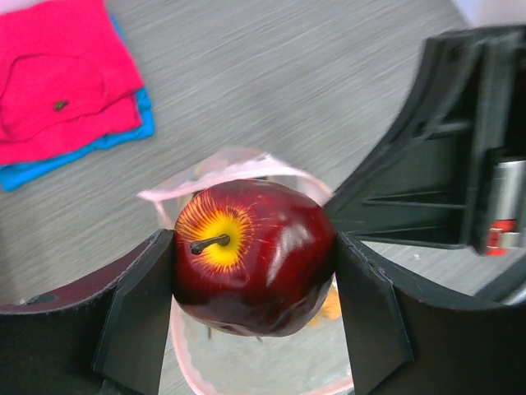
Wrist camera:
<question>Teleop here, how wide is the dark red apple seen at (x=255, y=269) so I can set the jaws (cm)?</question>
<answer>My estimate is 6.2 cm.</answer>
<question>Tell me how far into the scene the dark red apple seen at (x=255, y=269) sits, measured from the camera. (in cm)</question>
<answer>11.3 cm.</answer>
